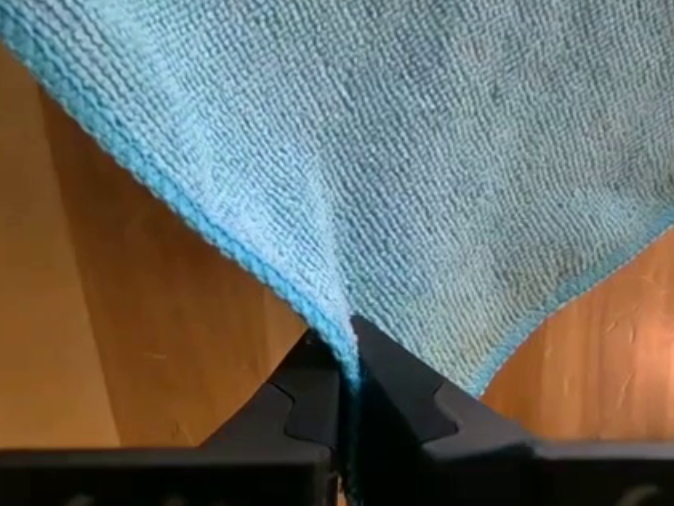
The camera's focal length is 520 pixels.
the spot at (181, 274) distance from lens:
127 mm.
greater camera distance (the spot at (468, 15), the spot at (354, 473)):
The spot at (468, 15).
further back: the spot at (645, 324) or the spot at (476, 383):
The spot at (645, 324).
the spot at (567, 338) depth value:
169 mm.
distance from the spot at (468, 15) to the spot at (567, 338):
103 mm.
the spot at (26, 261) distance from lens:
116 mm.
3D distance between the spot at (645, 324) and the spot at (476, 383):
72 mm.
true distance the spot at (354, 473) to the spot at (181, 274):
64 mm.
